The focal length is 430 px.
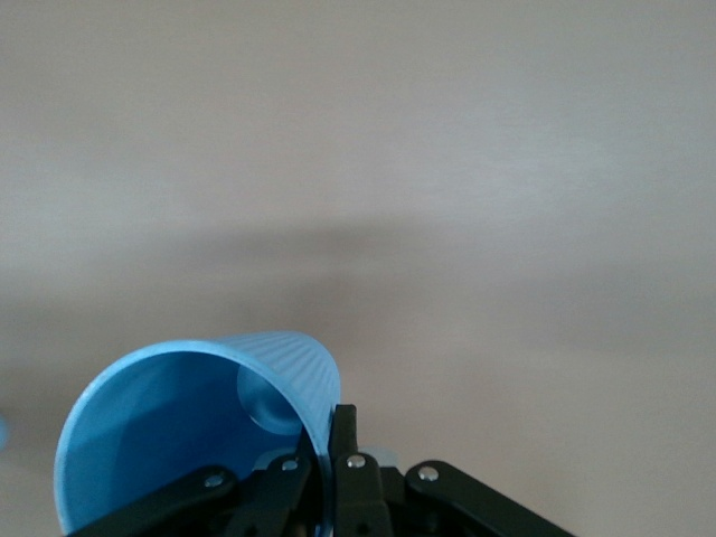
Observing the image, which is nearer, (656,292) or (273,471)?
(273,471)

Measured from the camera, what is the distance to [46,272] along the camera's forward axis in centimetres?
45.6

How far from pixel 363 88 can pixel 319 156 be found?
71 millimetres

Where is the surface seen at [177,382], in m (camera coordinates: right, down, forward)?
(-0.077, 0.047, 0.180)

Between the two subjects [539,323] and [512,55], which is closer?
[512,55]

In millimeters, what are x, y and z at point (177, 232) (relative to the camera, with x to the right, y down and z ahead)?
(-183, -38, 429)

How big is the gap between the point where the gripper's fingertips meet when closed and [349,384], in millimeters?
271

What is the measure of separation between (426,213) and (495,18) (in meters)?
0.17

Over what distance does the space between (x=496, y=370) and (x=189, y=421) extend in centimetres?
30.1

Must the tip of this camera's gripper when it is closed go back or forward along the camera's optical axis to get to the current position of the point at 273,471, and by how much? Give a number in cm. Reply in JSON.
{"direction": "back", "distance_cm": 4.9}

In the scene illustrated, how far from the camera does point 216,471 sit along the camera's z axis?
0.11 meters

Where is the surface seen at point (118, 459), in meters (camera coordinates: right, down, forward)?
(-0.085, 0.066, 0.151)

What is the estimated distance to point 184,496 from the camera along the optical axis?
4.02 inches

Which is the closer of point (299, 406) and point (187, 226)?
point (299, 406)

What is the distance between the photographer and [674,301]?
37.7cm

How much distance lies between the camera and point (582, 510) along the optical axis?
1.371 ft

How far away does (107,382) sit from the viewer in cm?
13.7

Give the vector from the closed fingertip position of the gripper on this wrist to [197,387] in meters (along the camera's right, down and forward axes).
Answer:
(-0.062, -0.007, 0.028)

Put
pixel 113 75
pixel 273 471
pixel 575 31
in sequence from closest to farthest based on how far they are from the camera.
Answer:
pixel 273 471, pixel 575 31, pixel 113 75

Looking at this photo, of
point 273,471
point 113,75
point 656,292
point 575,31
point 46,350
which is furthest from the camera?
point 46,350

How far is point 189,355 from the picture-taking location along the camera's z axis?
0.18 metres

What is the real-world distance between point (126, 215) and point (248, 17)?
0.22 metres

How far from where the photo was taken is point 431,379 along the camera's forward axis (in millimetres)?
418

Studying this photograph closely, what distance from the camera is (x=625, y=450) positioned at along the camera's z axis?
0.40m

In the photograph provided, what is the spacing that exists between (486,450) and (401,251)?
213 millimetres

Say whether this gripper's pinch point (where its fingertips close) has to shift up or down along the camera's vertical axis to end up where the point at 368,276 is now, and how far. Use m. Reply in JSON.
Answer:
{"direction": "up", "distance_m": 0.053}

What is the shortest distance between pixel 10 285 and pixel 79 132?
188mm
